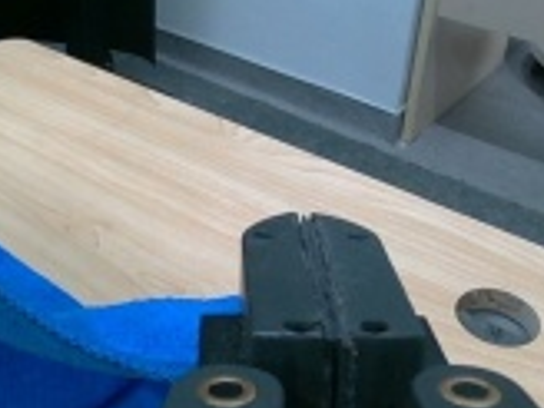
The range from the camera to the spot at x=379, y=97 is 68 in.
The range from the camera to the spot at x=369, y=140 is 69 in.
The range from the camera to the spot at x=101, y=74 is 26 in.
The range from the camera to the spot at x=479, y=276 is 18 in.
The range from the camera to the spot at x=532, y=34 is 59 in.
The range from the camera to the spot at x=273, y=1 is 70 in.
